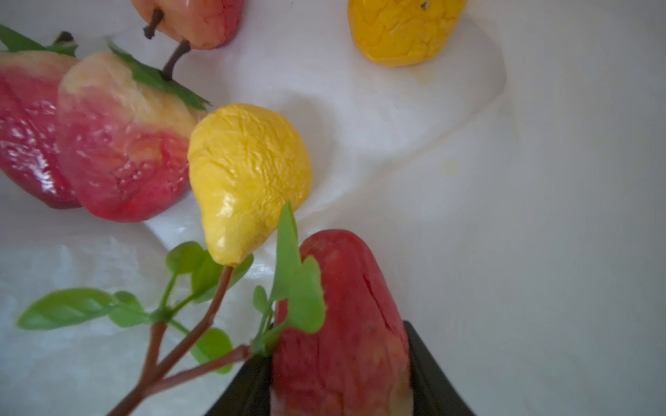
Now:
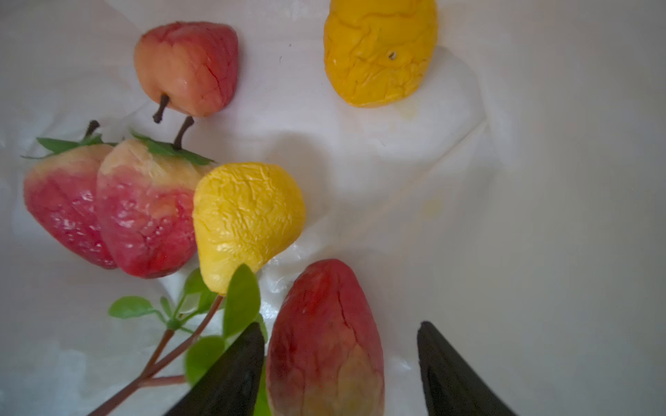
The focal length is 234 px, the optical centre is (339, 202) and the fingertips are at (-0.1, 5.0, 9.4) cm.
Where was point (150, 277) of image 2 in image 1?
[121, 221]
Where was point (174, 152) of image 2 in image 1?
[163, 83]
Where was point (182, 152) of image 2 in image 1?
[174, 85]
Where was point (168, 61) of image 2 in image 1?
out of view
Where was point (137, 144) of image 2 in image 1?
[116, 62]
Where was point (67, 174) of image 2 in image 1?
[27, 74]
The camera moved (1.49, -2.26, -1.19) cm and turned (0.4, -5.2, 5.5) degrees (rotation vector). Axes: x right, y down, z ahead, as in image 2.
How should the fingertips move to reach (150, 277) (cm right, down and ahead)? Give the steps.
Match in image 1: (121, 221)
Lens distortion: small, but non-square pixels can throw off triangulation
Estimated depth ≈ 13.0 cm
Right of the camera ≈ -10.6 cm
Down from the camera ≈ 3.9 cm
From the fingertips = (right, down, depth) - fingertips = (-10.6, 3.9, 13.0) - (-0.1, 5.0, 9.4) = (-10.5, -1.1, 3.6) cm
Is that point where the fingertips would close? no
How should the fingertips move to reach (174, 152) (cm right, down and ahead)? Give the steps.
Match in image 1: (163, 83)
Lens distortion: small, but non-square pixels can throw off triangulation
Estimated depth ≈ 12.9 cm
Right of the camera ≈ -9.2 cm
Down from the camera ≈ -2.6 cm
From the fingertips = (right, down, depth) - fingertips = (-9.2, -2.6, 12.9) - (-0.1, 5.0, 9.4) = (-9.1, -7.6, 3.5) cm
Is that point where the fingertips would close? no
